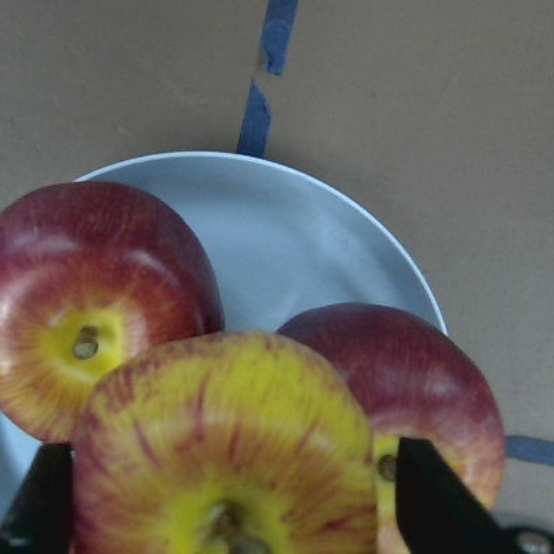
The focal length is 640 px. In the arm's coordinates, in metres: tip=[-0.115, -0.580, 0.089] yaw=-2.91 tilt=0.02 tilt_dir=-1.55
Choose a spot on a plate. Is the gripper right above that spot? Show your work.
Plate: at (292, 228)
Going straight down, the gripper lands at: (231, 465)
Gap right in the image ≈ 0.028 m
Gap up in the image ≈ 0.053 m
Image right, in the arm's axes = (cos(yaw), sin(yaw)) = (cos(-2.91), sin(-2.91)) = (-0.973, -0.230)
Image up, in the arm's axes = (-sin(yaw), cos(yaw)) = (0.230, -0.973)
Move = gap right * image right + gap up * image up = 0.028 * (-0.973, -0.230) + 0.053 * (0.230, -0.973) = (-0.015, -0.058) m
Target = tip + move = (-0.115, -0.580) + (-0.015, -0.058) = (-0.130, -0.638) m
Distance to move = sqrt((-0.015)^2 + (-0.058)^2) = 0.060 m
Lined up (within 0.02 m)? 0.060 >= 0.02, so no
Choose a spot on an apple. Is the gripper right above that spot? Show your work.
Apple: at (223, 436)
Going straight down, the gripper lands at: (231, 465)
Gap right in the image ≈ -0.004 m
Gap up in the image ≈ 0.023 m
Image right, in the arm's axes = (cos(yaw), sin(yaw)) = (cos(-2.91), sin(-2.91)) = (-0.973, -0.230)
Image up, in the arm's axes = (-sin(yaw), cos(yaw)) = (0.230, -0.973)
Move = gap right * image right + gap up * image up = -0.004 * (-0.973, -0.230) + 0.023 * (0.230, -0.973) = (0.009, -0.021) m
Target = tip + move = (-0.115, -0.580) + (0.009, -0.021) = (-0.106, -0.601) m
Distance to move = sqrt(0.009^2 + (-0.021)^2) = 0.023 m
Lined up (within 0.02 m)? 0.023 >= 0.02, so no
